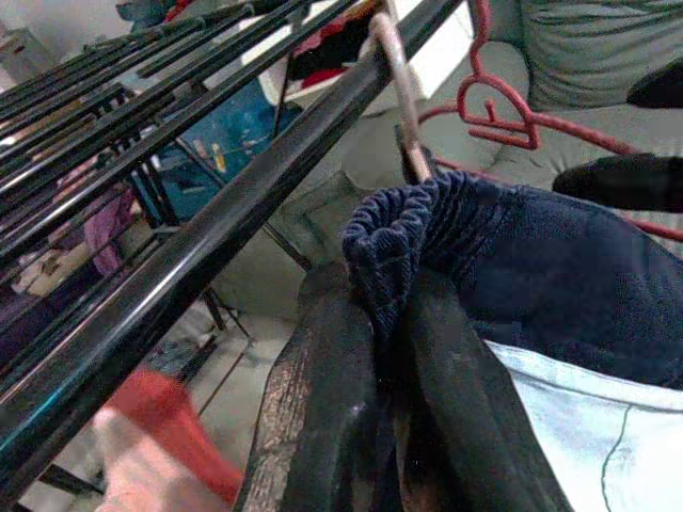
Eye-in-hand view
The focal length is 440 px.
In this picture, how far from the camera is the spot at (x=482, y=204)? About 9.1 centimeters
which of the spot at (x=75, y=69) and the spot at (x=480, y=217) does the camera see from farther away The spot at (x=75, y=69)
How far from the camera would you say the spot at (x=54, y=81) is? About 55.1 centimeters
Range to the spot at (x=313, y=153)? About 18.4 centimeters
What's the z-distance of the spot at (x=660, y=384) from the camera? About 11.0 centimeters
How far apart are the spot at (x=480, y=217) and the spot at (x=54, y=81) in real space, point to point? About 64.6 centimeters
The spot at (x=454, y=270) closer than 7.3 centimeters to the lens? (Y/N) N
Estimate, in the real 3D scene, the distance from the spot at (x=75, y=69) to the spot at (x=313, y=153). About 55.4 centimeters
